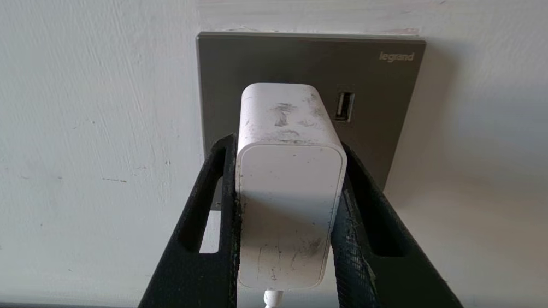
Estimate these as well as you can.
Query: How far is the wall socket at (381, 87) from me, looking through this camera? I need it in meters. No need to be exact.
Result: About 0.15 meters.
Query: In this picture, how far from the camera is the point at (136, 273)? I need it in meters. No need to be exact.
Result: It's roughly 0.22 meters from the lens.
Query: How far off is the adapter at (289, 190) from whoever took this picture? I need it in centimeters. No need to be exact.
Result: Estimated at 10 centimeters.
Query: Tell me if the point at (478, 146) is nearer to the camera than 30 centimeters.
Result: Yes.
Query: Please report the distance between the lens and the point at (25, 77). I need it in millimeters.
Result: About 153 millimeters.
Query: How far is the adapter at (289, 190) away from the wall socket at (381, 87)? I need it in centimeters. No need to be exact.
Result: I get 8 centimeters.
